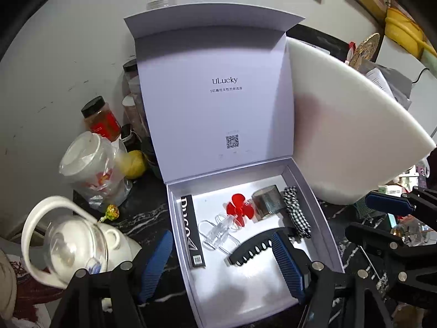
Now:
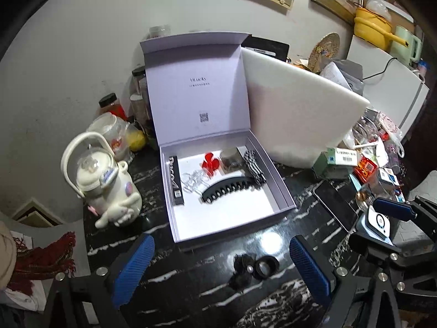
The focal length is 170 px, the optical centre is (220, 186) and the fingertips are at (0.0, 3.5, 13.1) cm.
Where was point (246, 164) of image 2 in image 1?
[287, 210]
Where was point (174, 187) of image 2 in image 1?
[191, 249]
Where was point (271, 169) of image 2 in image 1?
[317, 216]
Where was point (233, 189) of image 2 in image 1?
[270, 245]
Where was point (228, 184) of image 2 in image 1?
[264, 239]
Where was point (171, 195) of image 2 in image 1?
[187, 258]
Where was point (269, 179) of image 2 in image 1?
[313, 229]
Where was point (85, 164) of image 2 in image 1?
[57, 248]
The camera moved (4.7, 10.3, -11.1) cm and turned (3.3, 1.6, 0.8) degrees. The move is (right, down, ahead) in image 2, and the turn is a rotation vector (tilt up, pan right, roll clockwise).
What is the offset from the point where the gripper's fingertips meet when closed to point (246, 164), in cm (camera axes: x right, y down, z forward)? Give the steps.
Match in image 1: (287, 210)
Lens distortion: small
With the camera's turn undone = (287, 210) rotated by (-3.3, -1.6, -0.8) degrees = (283, 219)
Shift in y = 219 - 164 = 55 px
Pixels from centre = 219 - 186 = 33 px
Depth = (focal length * move down - pixels from centre * move ahead) / shift = (170 * 10.3 - 33 * (-11.1)) / 55 = (1751 - (-366.3)) / 55 = 2117.3 / 55 = 38.5 cm
Right of the camera ~ 6.0 cm
Down from the camera ~ -5.2 cm
Offset = (right, down, depth) - fingertips = (6.0, -5.2, 38.5) - (0.0, 3.5, 13.1) = (6.0, -8.7, 25.4) cm
Between the fingers? no
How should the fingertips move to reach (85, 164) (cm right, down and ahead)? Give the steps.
Match in image 1: (57, 248)
Lens distortion: too large to triangulate
Estimated depth ~ 20.0 cm
Right of the camera ~ -20.9 cm
Down from the camera ~ -3.5 cm
Offset = (right, down, depth) - fingertips = (-20.9, -3.5, 20.0) - (0.0, 3.5, 13.1) = (-20.9, -7.0, 6.9) cm
Between the fingers? no
